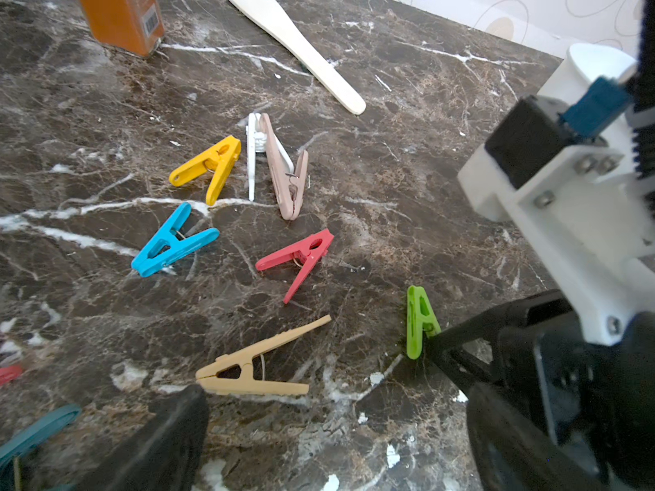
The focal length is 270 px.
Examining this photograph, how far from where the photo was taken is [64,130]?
19.5 centimetres

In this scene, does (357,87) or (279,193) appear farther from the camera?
(357,87)

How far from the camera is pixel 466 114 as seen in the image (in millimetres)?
325

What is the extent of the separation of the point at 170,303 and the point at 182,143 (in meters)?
0.117

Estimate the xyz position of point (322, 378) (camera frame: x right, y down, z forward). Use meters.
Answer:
(-0.003, 0.076, 0.169)

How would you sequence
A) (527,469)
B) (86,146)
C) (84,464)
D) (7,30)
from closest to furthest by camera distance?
(527,469), (84,464), (86,146), (7,30)

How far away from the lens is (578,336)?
9.5cm

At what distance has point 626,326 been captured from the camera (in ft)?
0.305

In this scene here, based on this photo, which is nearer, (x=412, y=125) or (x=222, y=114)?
(x=222, y=114)

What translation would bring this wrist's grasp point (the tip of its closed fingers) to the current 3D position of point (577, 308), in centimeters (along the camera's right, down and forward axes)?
(8.6, -2.9, 0.0)

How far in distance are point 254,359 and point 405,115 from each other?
266 mm

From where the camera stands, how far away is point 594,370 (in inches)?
3.68

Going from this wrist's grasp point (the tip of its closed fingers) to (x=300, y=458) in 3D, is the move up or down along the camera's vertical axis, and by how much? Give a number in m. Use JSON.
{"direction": "down", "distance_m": 0.058}

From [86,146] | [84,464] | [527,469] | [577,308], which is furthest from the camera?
[86,146]

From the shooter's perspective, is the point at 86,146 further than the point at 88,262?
Yes

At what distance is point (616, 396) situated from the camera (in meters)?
0.086

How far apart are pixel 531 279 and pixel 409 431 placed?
0.171 meters

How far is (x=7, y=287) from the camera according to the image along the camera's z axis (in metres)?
0.151

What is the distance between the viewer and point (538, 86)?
40.4 centimetres

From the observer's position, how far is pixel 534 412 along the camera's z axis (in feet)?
0.289

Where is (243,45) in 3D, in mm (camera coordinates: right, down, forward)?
(-83, -187, 277)

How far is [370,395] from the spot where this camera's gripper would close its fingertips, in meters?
0.088

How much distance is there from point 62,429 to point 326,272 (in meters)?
0.153

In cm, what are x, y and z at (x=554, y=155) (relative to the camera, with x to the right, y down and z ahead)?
(8.2, -3.0, 9.7)

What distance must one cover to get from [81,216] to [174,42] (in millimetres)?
176

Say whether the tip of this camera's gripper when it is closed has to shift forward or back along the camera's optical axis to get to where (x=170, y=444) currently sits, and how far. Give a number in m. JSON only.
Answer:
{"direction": "back", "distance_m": 0.018}

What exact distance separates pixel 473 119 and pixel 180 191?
0.323 m
